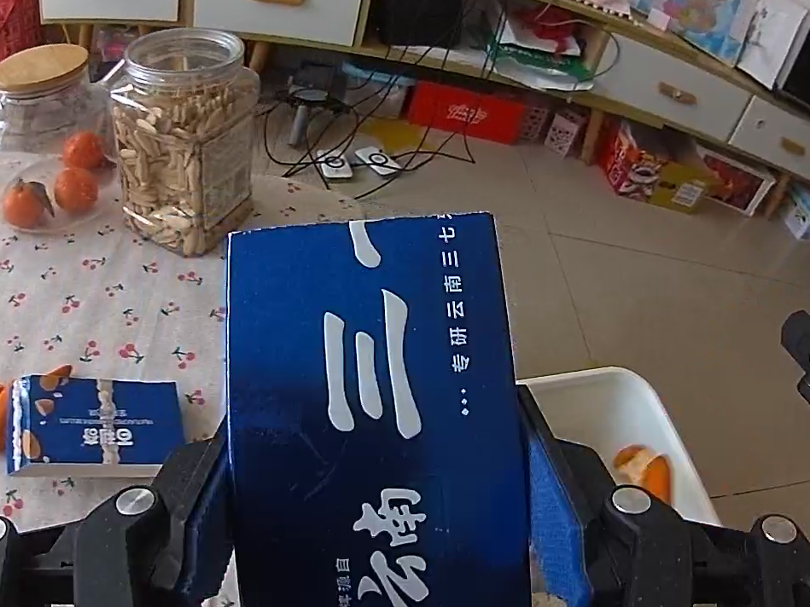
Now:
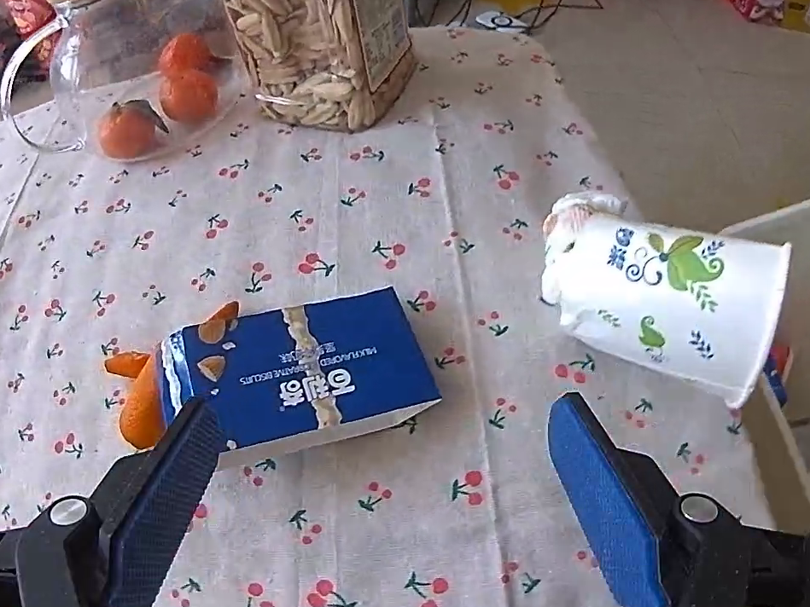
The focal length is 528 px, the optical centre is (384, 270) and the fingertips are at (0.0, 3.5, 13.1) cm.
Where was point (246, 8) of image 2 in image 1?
[128, 144]
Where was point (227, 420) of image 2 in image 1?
[46, 444]
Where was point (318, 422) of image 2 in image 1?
[103, 459]
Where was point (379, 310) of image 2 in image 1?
[162, 396]
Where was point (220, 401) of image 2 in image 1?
[44, 430]
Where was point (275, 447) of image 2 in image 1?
[72, 470]
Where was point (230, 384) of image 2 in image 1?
[53, 421]
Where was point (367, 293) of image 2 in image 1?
[157, 383]
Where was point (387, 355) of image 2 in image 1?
[158, 428]
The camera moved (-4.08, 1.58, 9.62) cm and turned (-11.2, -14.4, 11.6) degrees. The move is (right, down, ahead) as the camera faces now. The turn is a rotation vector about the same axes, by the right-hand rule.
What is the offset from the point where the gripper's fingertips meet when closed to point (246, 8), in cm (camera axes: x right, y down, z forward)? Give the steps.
Same point in image 1: (128, 144)
Lens distortion: too large to triangulate
Depth ≈ 25.5 cm
Right of the camera ≈ -7.5 cm
Down from the camera ≈ -14.3 cm
Offset = (right, down, depth) − fingertips = (-7.5, -14.3, 25.5) − (0.0, 3.5, 13.1) = (-7.5, -17.8, 12.4) cm
If I closed now, would that point be between the fingertips? no
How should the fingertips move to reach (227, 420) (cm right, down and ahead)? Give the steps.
Same point in image 1: (46, 444)
Lens distortion: too large to triangulate
Depth ≈ 17.8 cm
Right of the camera ≈ -5.6 cm
Down from the camera ≈ 5.4 cm
Offset = (right, down, depth) − fingertips = (-5.6, 5.4, 17.8) − (0.0, 3.5, 13.1) = (-5.6, 1.9, 4.7) cm
If I closed now, would that point be between the fingertips? no
